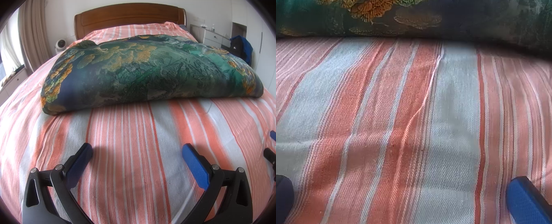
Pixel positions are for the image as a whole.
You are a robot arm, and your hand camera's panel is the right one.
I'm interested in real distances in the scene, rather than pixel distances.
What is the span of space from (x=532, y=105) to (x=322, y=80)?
0.470 feet

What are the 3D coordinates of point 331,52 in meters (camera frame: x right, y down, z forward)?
(-0.069, -0.050, 0.201)

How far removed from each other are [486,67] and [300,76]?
0.454 ft

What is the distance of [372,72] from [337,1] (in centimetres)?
7.9

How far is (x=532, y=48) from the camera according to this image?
193mm

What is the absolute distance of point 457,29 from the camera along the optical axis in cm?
19.6

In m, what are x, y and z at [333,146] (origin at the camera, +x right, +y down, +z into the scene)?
(-0.041, 0.018, 0.125)

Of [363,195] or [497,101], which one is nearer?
[363,195]

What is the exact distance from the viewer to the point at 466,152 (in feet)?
0.41

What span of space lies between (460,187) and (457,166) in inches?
0.45

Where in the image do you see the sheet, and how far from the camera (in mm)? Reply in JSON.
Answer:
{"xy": [395, 132], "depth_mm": 133}

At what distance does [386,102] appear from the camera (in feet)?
0.49

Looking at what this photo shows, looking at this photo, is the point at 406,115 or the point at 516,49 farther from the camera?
the point at 516,49

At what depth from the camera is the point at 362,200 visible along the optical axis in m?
0.11

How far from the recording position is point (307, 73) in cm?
17.6

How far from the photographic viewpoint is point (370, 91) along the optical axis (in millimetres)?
159

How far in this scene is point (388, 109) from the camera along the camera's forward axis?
0.478 ft
